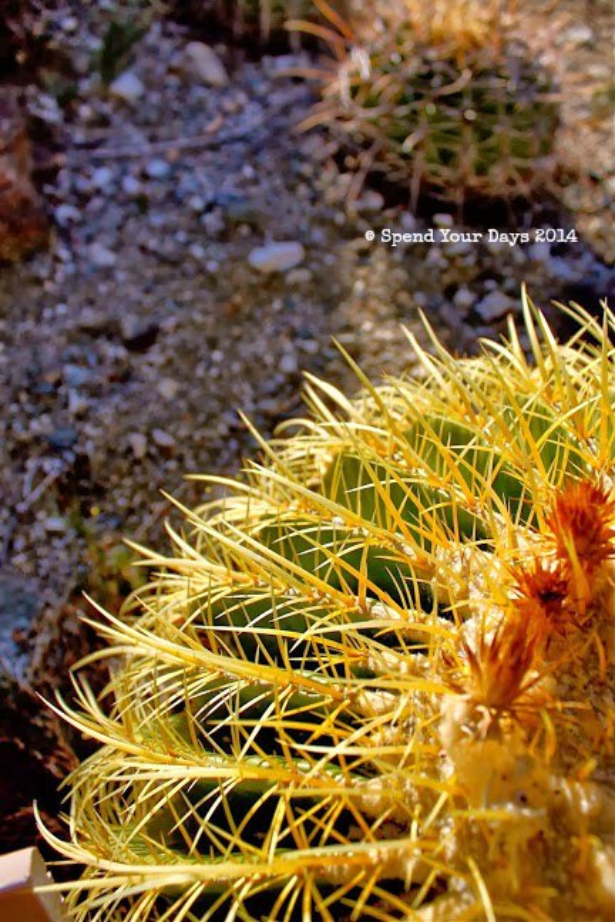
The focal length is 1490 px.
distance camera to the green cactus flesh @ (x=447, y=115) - 99.7 centimeters
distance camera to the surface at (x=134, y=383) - 96.5 centimeters
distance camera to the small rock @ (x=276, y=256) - 101.5 centimeters
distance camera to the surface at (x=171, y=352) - 97.6 centimeters
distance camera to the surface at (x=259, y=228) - 103.9 centimeters
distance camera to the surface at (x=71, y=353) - 96.9 centimeters
